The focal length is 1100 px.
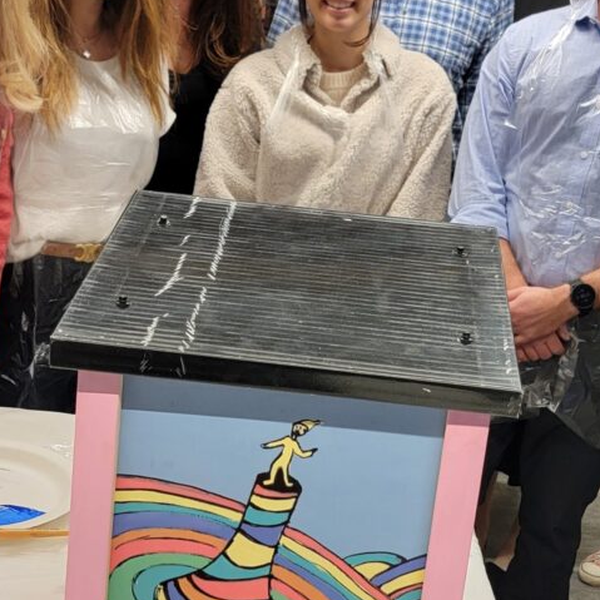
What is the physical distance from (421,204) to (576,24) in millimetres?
407

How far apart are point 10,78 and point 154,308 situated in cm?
86

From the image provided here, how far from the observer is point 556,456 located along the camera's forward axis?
1.98 meters

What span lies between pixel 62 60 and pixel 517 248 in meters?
0.83

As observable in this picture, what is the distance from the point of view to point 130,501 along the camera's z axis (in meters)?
0.98

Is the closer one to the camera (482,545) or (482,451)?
(482,451)

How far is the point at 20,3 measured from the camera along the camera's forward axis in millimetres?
1709

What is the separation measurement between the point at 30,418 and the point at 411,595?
2.57ft

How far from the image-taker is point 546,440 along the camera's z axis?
1987 mm

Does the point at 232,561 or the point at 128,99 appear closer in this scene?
the point at 232,561

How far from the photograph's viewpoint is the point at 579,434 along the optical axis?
194 cm

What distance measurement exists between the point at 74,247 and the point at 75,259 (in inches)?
0.8

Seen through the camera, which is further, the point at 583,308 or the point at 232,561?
the point at 583,308

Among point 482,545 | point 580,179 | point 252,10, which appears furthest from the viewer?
point 482,545

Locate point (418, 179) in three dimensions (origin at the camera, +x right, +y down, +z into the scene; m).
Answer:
(0.22, -0.22, 1.99)

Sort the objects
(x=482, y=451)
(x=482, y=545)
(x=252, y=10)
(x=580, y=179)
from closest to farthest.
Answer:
(x=482, y=451) → (x=580, y=179) → (x=252, y=10) → (x=482, y=545)

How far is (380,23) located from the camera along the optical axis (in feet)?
6.91

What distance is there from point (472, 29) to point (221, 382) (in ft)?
5.05

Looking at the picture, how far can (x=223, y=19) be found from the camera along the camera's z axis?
7.33 ft

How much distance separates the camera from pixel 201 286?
1.03 metres

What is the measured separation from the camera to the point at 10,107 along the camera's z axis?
1736 millimetres

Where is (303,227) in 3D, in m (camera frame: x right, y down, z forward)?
(0.00, -0.08, 1.18)

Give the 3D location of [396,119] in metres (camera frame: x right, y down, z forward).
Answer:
(0.17, -0.32, 1.97)
